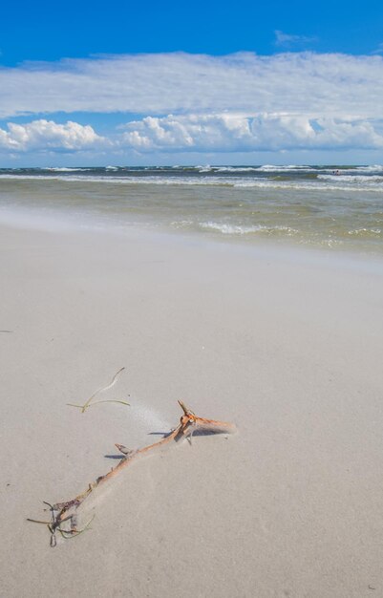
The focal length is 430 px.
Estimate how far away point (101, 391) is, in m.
2.28
